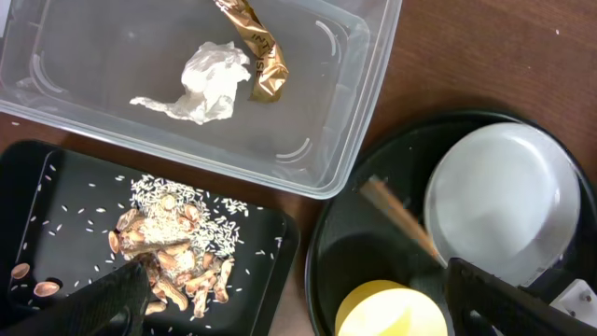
lateral delta fingertips to the small black tray at (62, 256)
Reply in plain English.
Lining my fingers up with the small black tray at (62, 256) takes a sideways move of 0.241 metres to the left.
To center the brown-gold wrapper at (272, 70) on the gripper's axis, what sideways and vertical motion is required? Reply in plain English.
In the wrist camera view, aligning the jaws with the brown-gold wrapper at (272, 70) takes a move of 0.025 metres to the left and 0.030 metres up.
